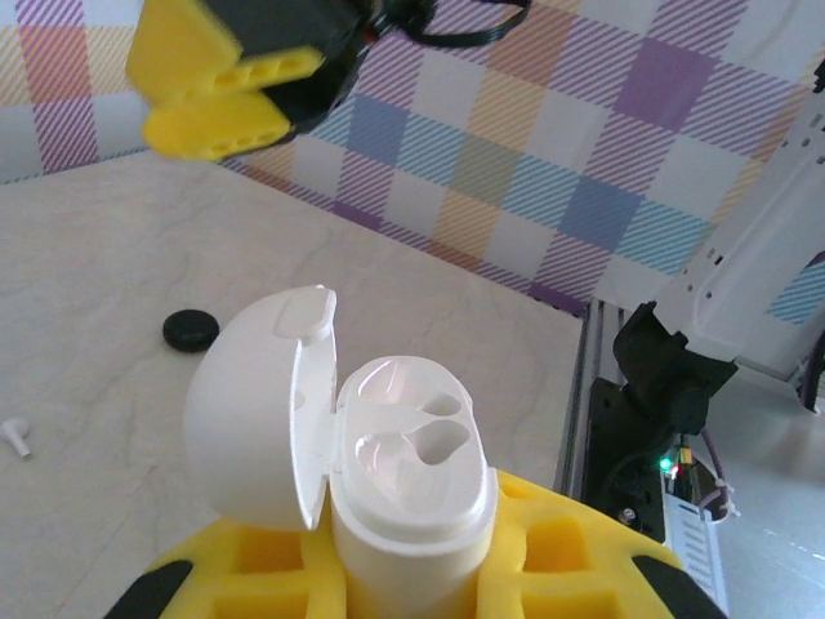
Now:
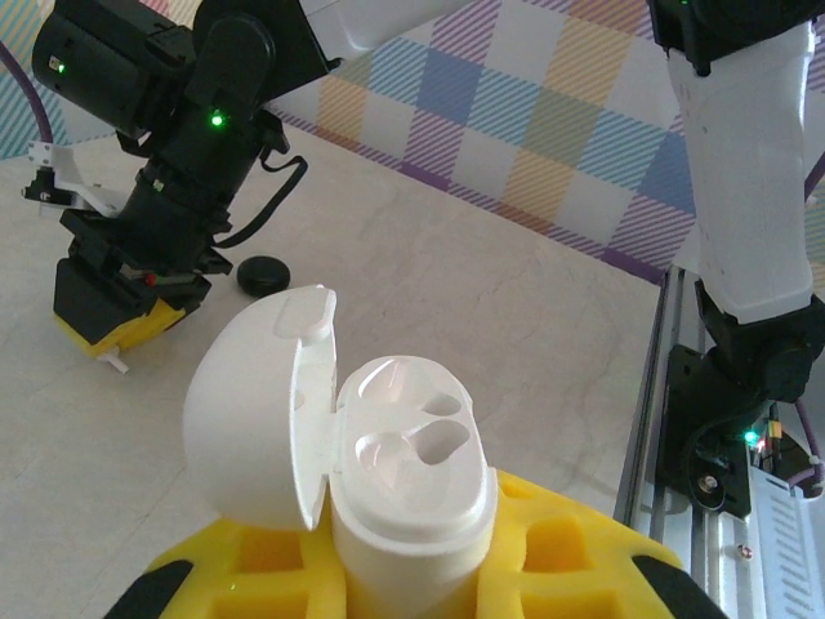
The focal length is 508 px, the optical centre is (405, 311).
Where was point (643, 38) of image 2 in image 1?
[556, 90]
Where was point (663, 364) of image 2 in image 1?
[585, 397]
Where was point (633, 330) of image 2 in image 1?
[558, 365]
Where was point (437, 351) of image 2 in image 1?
hidden
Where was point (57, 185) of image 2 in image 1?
moved
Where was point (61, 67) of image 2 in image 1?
moved
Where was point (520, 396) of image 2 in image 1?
hidden
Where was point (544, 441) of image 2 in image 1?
hidden
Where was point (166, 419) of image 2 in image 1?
[86, 493]
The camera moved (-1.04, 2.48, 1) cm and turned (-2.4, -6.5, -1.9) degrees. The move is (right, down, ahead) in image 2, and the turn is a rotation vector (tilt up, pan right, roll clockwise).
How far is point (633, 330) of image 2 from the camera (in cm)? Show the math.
Same point in image 1: (558, 365)
Lens distortion: small
Without the rotation = (558, 365) rotated by (2.4, 6.5, 1.9) degrees = (621, 352)
Shift in y = 352 − 330 = 22 px
Pixels from centre = 352 − 311 = 41 px
Depth = (focal length × move down − pixels from centre × move ahead) ÷ shift = (508 × 2.48 − 41 × 1) ÷ 22 = (1259.84 − 41) ÷ 22 = 1218.84 ÷ 22 = 55.4 cm
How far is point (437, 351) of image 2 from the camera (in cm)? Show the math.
Same point in image 1: hidden, so can't triangulate
Depth by eye ≈ 46.5 cm
